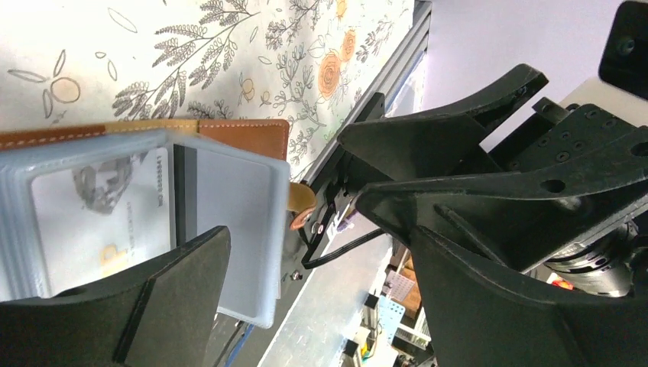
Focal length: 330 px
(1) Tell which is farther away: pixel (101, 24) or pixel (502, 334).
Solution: pixel (101, 24)
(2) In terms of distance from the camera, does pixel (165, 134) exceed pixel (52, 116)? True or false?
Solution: true
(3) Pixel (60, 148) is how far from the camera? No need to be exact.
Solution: 4 in
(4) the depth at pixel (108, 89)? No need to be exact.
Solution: 5 in
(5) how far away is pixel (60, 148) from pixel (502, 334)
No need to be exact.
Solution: 6 in
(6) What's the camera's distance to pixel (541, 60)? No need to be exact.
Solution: 19 in
